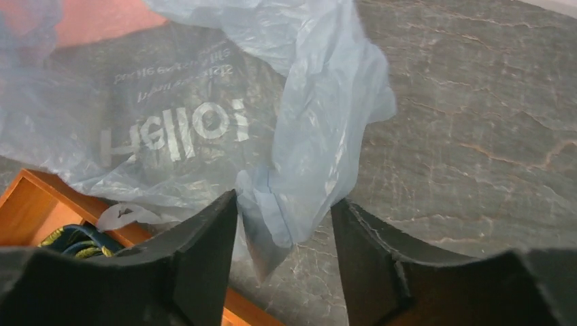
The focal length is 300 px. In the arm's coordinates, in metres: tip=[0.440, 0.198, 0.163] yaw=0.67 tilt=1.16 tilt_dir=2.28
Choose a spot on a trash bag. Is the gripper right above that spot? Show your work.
Trash bag: at (177, 100)
Going straight down, the gripper lands at: (283, 196)
Offset right in the image ~ -0.135 m
Offset up in the image ~ 0.131 m
Image right, in the arm's axes = (cos(yaw), sin(yaw)) = (cos(0.67), sin(0.67)) = (0.784, 0.621)
Image up, in the arm's axes = (-sin(yaw), cos(yaw)) = (-0.621, 0.784)
Move = offset right * image right + offset up * image up = -0.135 * (0.784, 0.621) + 0.131 * (-0.621, 0.784) = (-0.187, 0.019) m
Target = tip + move = (0.440, 0.198) + (-0.187, 0.019) = (0.253, 0.217) m
Length of the move = sqrt((-0.187)**2 + 0.019**2) = 0.188 m
Lined up (within 0.02 m)? 0.188 >= 0.02, so no
